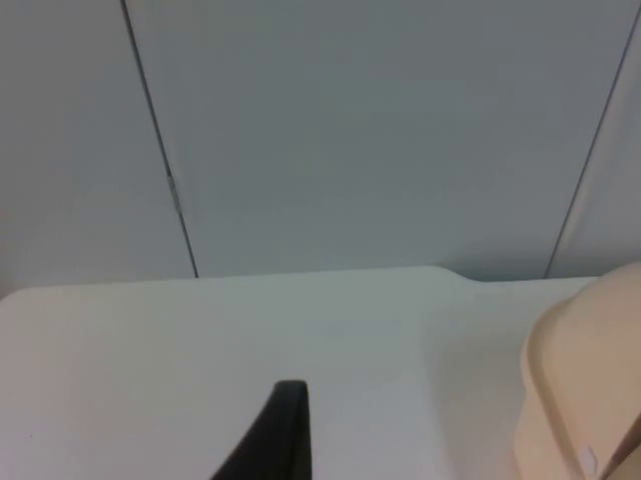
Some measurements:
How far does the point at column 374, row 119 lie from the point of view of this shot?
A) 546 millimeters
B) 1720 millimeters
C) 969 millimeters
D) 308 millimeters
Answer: A)
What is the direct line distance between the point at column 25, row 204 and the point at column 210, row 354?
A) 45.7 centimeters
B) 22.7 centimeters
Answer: B)
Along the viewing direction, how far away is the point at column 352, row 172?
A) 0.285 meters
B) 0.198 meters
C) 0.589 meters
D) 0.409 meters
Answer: C)
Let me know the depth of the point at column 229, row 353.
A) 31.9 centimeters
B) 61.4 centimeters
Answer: B)
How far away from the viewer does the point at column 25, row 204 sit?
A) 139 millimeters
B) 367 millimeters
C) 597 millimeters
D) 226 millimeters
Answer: C)
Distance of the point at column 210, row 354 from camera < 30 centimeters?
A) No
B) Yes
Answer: A)
